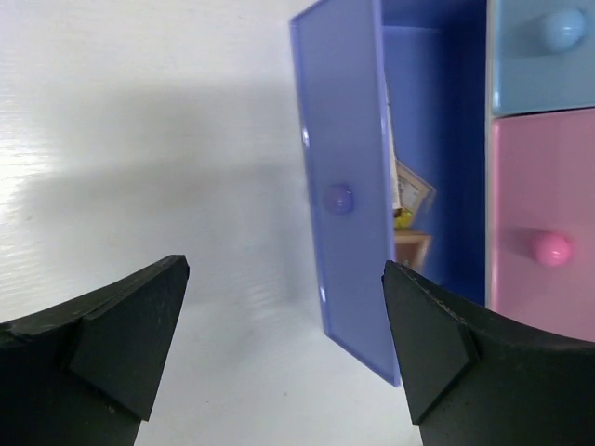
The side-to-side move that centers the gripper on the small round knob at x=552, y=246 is 6 in right.
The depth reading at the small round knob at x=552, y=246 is 8 in.
